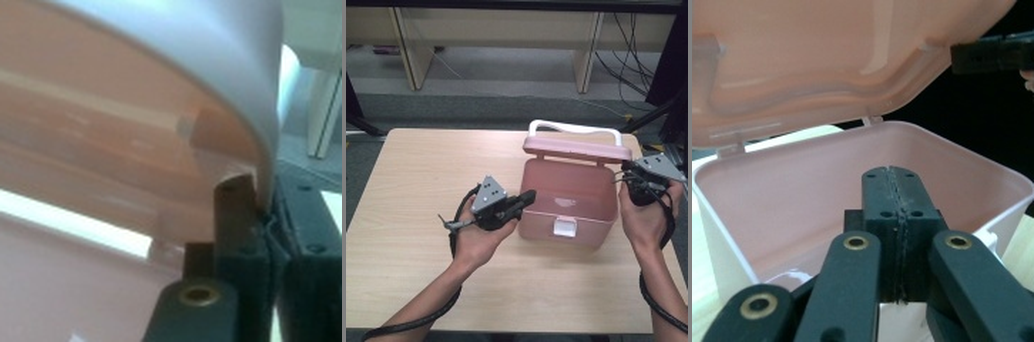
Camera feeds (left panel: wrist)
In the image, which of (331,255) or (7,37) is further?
(7,37)

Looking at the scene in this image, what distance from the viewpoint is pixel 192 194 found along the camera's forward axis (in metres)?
0.170

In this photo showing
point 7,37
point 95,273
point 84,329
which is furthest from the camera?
point 84,329

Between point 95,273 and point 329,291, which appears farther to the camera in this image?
point 95,273

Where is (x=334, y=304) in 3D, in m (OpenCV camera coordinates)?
(0.025, 0.020, 0.072)

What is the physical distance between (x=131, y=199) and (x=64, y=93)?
0.145 ft

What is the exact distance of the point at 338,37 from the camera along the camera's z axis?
1.451m

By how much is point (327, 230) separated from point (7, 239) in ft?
0.573

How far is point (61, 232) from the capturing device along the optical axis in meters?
0.214

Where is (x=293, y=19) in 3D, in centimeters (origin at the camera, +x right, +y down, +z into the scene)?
(37.7, -46.5, 147.5)

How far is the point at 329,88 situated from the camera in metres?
1.534

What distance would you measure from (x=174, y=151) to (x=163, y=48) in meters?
0.097

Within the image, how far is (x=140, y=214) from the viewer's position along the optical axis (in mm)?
181

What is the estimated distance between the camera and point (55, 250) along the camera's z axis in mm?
219

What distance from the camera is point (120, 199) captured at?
18.3 centimetres

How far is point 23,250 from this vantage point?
0.225 meters

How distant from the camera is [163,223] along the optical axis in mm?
179

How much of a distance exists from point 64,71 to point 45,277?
104mm

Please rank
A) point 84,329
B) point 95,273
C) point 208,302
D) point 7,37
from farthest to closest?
point 84,329 > point 95,273 > point 7,37 > point 208,302

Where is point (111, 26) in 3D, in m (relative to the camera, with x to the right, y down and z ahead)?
(-0.008, -0.020, 0.069)

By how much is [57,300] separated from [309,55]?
1.427 m

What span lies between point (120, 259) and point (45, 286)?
0.047 metres
